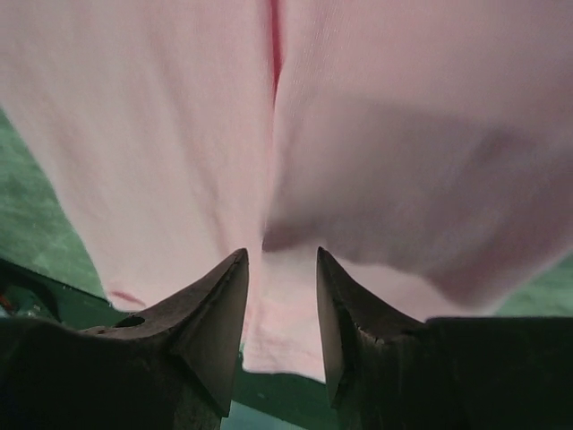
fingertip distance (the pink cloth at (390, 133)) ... 6.8 centimetres.
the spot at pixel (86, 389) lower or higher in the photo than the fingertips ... Lower.
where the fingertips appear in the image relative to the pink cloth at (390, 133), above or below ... Below.
